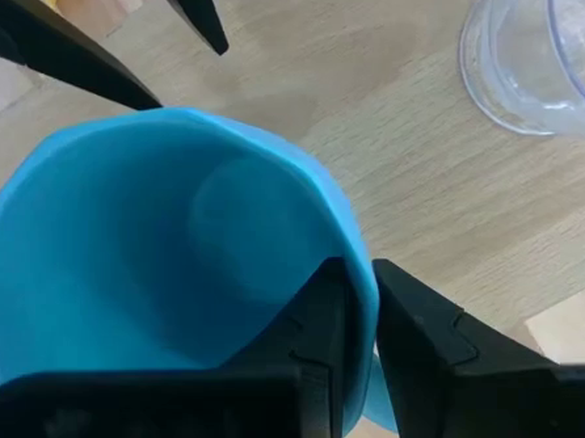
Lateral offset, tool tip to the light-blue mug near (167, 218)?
left 0.066 m
